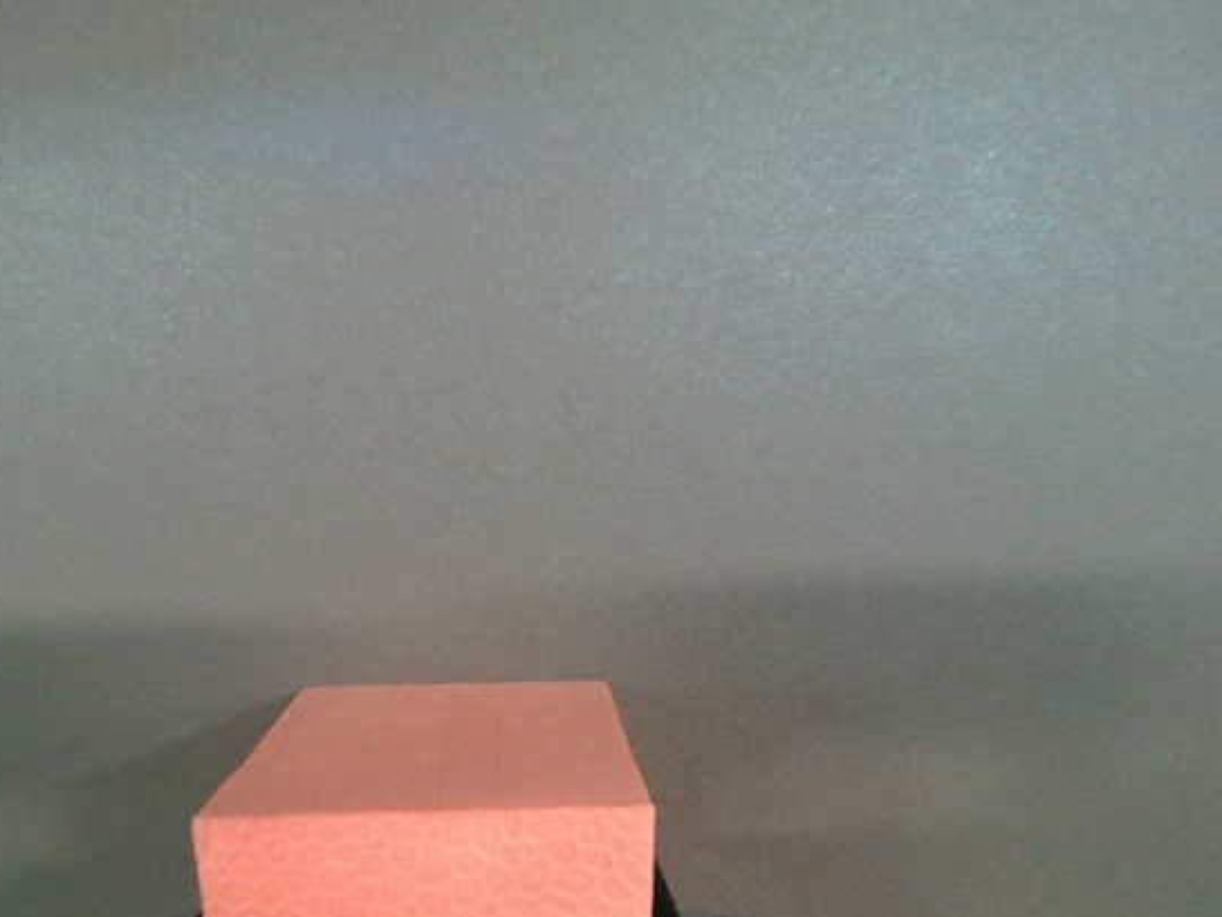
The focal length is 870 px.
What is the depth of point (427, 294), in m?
0.165
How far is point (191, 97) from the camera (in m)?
0.160
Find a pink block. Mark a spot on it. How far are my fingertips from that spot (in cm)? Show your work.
Where the fingertips would meet: pixel (452, 857), depth ~ 16.4 cm
Pink block: pixel (427, 857), depth ~ 11.0 cm
Forward = object depth - fingertip depth = 11.0 - 16.4 = -5.4 cm
Right of the fingertips ~ 0.0 cm
Down from the fingertips ~ -2.0 cm
Straight-line distance = sqrt(forward**2 + right**2 + down**2) = sqrt((-5.4)**2 + 0.0**2 + (-2.0)**2) = 5.8 cm
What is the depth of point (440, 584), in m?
0.171
